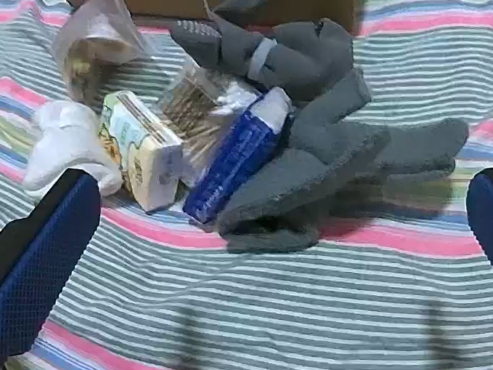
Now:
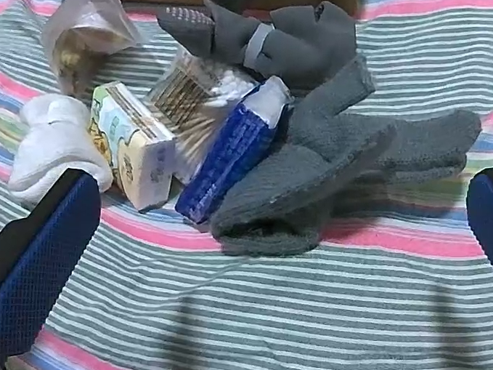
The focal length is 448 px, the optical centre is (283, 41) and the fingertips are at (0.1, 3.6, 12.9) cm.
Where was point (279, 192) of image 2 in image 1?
[282, 191]
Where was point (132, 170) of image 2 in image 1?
[142, 173]
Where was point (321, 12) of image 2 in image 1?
[321, 28]
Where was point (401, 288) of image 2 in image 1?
[395, 283]
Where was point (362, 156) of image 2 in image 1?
[359, 157]
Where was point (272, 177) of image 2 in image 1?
[275, 178]
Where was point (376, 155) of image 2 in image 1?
[372, 157]
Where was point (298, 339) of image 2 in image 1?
[298, 329]
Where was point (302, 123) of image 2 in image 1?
[303, 131]
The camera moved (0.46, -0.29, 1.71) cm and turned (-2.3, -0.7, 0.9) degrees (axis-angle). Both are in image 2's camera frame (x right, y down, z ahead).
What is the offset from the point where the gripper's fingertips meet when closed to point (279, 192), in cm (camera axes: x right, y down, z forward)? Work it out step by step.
In image 1: (282, 191)
Lens distortion: small
With the camera's turn undone = (282, 191) rotated by (2.3, 0.7, -0.9) degrees = (290, 171)
Parallax in y = 171 - 192 = -21 px
Pixels from centre = 171 - 41 = 130 px
Depth = (focal length * move down - pixels from centre * move ahead) / parallax = (448 * (-0.29) - 130 * 1.71) / (-21) = (-129.92 - 222.3) / (-21) = -352.22 / (-21) = 16.8 cm
Right of the camera ≈ -0.1 cm
Down from the camera ≈ 5.9 cm
From the fingertips = (right, down, depth) - fingertips = (-0.1, 5.9, 16.8) - (0.1, 3.6, 12.9) = (-0.2, 2.3, 3.9) cm
Between the fingers? no
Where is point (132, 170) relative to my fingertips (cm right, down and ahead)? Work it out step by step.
In image 1: (142, 173)
Lens distortion: noticeable, but triangulation still works here
With the camera's turn undone = (142, 173) rotated by (2.3, 0.7, -0.9) degrees = (151, 155)
Parallax in x = 151 - 132 = 19 px
Pixels from centre = 151 - 283 = -132 px
Depth = (focal length * move right - pixels from centre * move ahead) / parallax = (448 * 0.46 - (-132) * 1.71) / 19 = (206.08 - (-225.72)) / 19 = 431.8 / 19 = 22.7 cm
Right of the camera ≈ -8.2 cm
Down from the camera ≈ 7.0 cm
From the fingertips = (right, down, depth) - fingertips = (-8.2, 7.0, 22.7) - (0.1, 3.6, 12.9) = (-8.3, 3.4, 9.8) cm
Between the fingers? no
